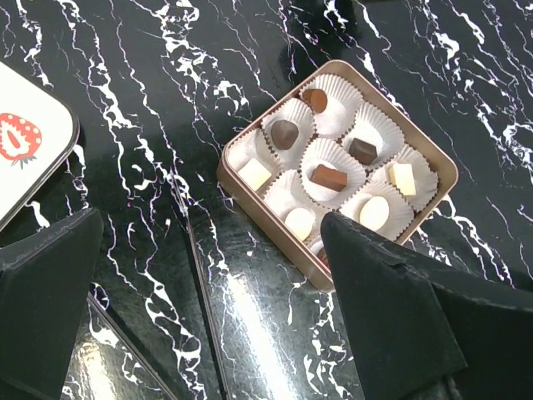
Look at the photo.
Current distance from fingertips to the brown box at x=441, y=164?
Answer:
Distance is 35.1cm.
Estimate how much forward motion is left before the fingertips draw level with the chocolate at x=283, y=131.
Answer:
It's 23.0cm.
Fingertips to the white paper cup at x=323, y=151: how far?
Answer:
Something like 30.1cm.
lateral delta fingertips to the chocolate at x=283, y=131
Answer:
7.3cm right, more or less.
